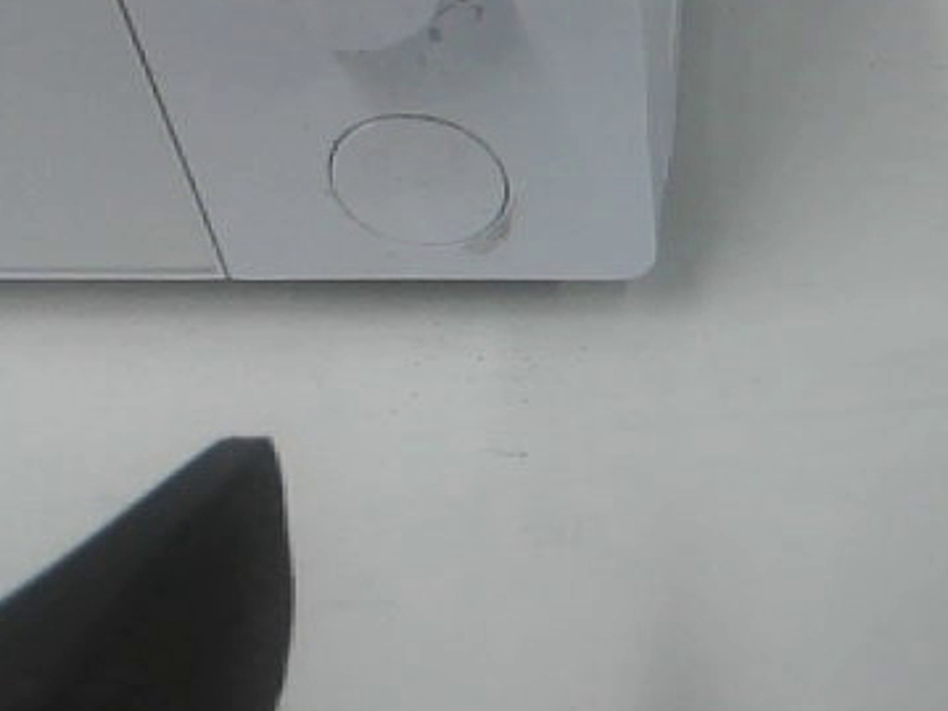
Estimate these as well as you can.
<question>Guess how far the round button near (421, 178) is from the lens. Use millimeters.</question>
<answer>About 262mm</answer>
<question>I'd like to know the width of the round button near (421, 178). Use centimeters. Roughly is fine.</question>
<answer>About 4cm</answer>
